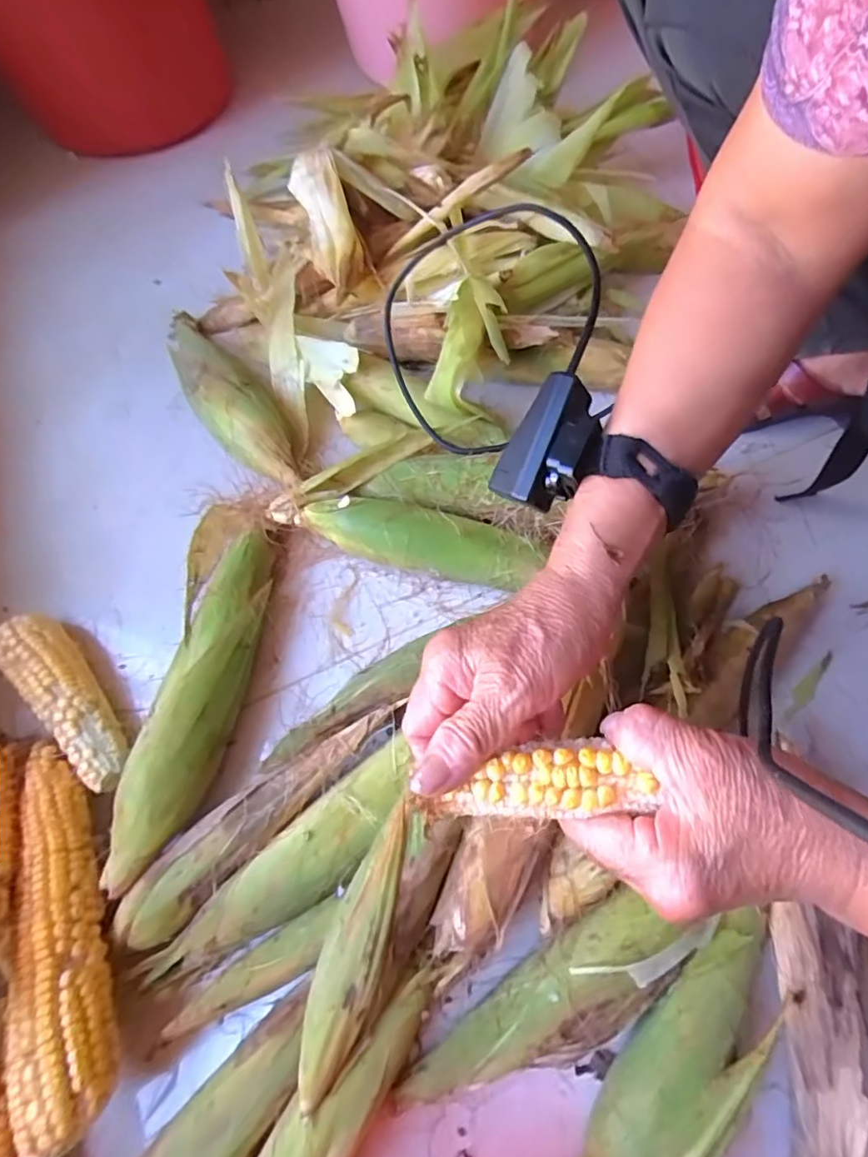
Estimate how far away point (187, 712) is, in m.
0.389
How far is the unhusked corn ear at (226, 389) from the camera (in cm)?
53.0
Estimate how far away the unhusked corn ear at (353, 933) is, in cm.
31.2
